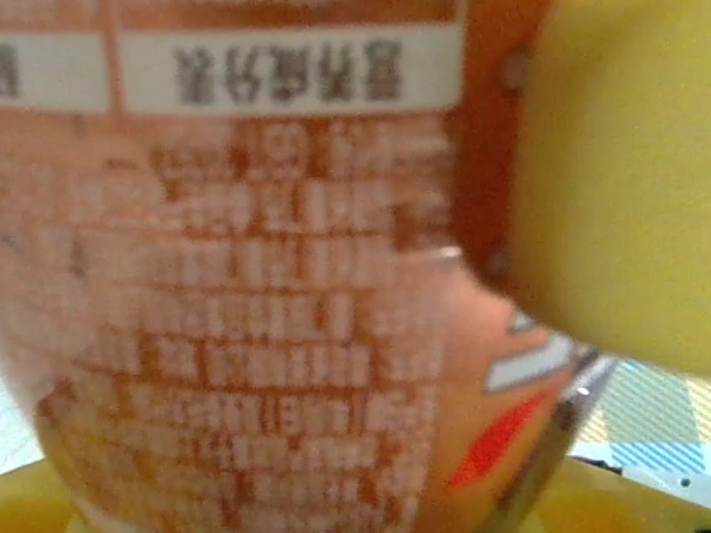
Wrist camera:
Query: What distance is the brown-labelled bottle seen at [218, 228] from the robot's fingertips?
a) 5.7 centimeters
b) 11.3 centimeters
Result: a
